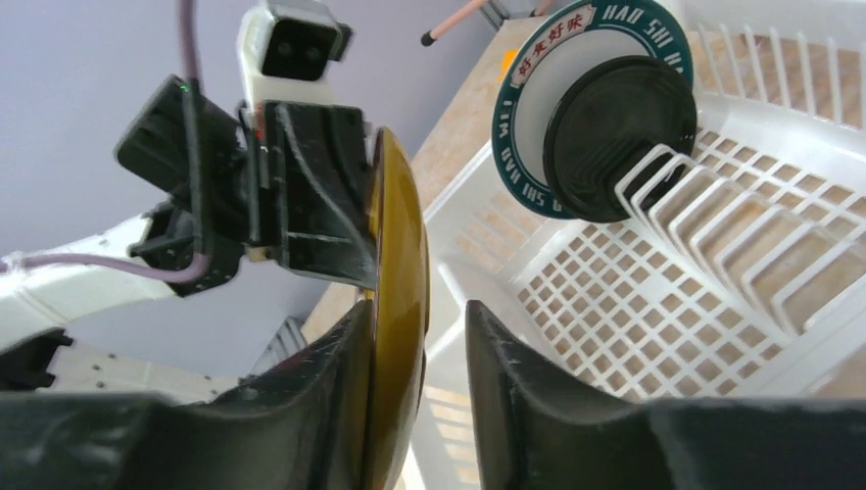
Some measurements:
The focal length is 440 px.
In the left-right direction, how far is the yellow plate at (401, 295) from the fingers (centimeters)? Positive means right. -0.5
